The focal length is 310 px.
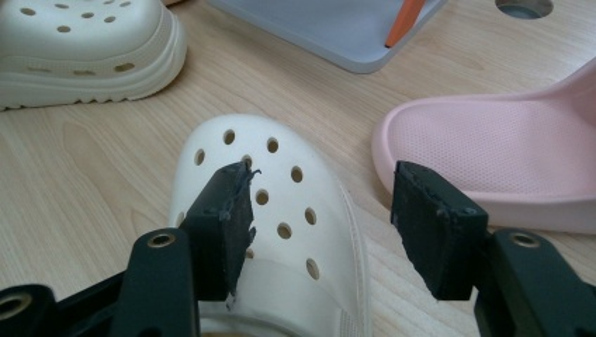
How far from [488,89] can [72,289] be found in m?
0.339

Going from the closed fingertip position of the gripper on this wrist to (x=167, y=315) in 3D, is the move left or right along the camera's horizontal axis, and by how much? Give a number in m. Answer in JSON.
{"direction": "left", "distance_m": 0.030}

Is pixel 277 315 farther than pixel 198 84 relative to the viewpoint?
No

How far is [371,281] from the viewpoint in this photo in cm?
18.2

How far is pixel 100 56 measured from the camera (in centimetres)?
24.5

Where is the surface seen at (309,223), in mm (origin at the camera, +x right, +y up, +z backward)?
(6, -25, -139)

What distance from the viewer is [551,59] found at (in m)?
0.258

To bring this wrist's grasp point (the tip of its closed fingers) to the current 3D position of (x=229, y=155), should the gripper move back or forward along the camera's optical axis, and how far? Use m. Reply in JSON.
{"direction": "forward", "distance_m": 0.048}

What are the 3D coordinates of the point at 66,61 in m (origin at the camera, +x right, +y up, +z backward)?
(-0.188, 0.087, -0.247)

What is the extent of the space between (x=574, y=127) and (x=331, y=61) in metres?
0.183

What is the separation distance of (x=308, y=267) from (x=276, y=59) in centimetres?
22.1

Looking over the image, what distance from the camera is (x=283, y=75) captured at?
0.917 feet

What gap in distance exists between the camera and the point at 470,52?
271 millimetres

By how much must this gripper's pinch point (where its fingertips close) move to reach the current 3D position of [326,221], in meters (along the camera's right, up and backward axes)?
(0.005, -0.018, -0.030)

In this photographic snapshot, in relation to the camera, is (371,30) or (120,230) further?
(371,30)

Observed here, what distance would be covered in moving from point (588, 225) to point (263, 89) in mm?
241

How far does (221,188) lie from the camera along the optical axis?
0.080 metres

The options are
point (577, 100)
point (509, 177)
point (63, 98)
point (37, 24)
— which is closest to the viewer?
point (509, 177)

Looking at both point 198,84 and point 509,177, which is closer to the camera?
point 509,177

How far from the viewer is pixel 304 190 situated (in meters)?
0.150

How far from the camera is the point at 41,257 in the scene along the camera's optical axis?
0.694 ft

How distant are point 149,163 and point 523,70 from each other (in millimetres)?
318

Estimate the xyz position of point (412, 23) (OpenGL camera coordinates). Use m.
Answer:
(0.103, 0.129, -0.271)

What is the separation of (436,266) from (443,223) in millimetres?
12

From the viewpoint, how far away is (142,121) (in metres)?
0.267

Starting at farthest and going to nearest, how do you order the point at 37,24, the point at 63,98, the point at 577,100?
the point at 63,98 > the point at 37,24 > the point at 577,100

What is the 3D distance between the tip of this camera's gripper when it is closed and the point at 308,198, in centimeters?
3.6
